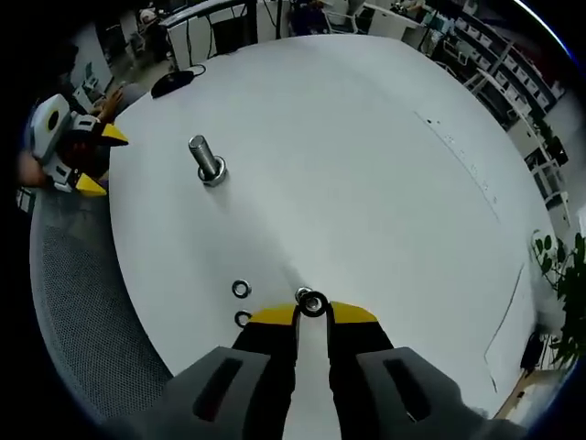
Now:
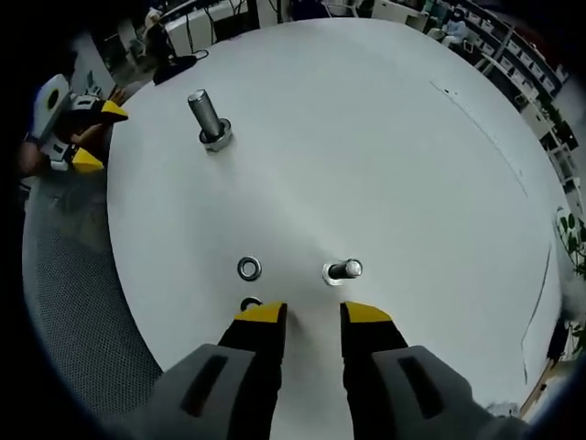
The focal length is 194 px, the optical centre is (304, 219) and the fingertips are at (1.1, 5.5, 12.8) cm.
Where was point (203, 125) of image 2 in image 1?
[202, 164]
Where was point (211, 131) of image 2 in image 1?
[209, 170]
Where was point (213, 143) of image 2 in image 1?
[211, 181]
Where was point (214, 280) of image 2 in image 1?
[213, 296]
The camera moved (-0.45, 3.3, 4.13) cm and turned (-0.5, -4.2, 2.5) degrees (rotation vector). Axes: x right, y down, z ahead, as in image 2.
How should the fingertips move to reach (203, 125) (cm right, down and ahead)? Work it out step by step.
Match in image 1: (202, 164)
Lens distortion: too large to triangulate
Depth: about 15.1 cm
Right of the camera: about -9.7 cm
Down from the camera: about -9.0 cm
From the fingertips = (right, down, depth) - fingertips = (-9.7, -9.0, 15.1) - (1.1, 5.5, 12.8) = (-10.8, -14.5, 2.3) cm
Between the fingers? no
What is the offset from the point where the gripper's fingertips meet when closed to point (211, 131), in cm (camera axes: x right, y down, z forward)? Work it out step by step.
Match in image 1: (209, 170)
Lens distortion: too large to triangulate
Depth: about 16.1 cm
Right of the camera: about -9.1 cm
Down from the camera: about -8.6 cm
From the fingertips = (right, down, depth) - fingertips = (-9.1, -8.6, 16.1) - (1.1, 5.5, 12.8) = (-10.2, -14.1, 3.3) cm
Between the fingers? no
